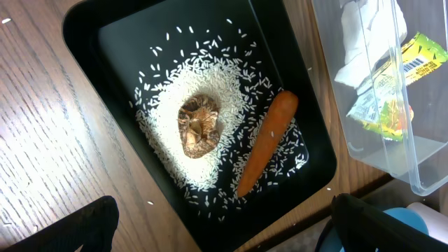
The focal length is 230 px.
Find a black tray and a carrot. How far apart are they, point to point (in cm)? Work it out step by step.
Black tray: pixel (218, 235), depth ~ 27.6 cm
Carrot: pixel (278, 116), depth ~ 25.2 cm
Difference across the image ~ 15.9 cm
Depth difference = 27.6 - 25.2 = 2.4 cm
Total distance = sqrt(difference across the image**2 + depth difference**2) = sqrt(15.9**2 + 2.4**2) = 16.1 cm
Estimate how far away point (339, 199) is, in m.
0.092
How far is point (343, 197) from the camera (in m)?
0.090
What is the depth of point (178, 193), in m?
0.257
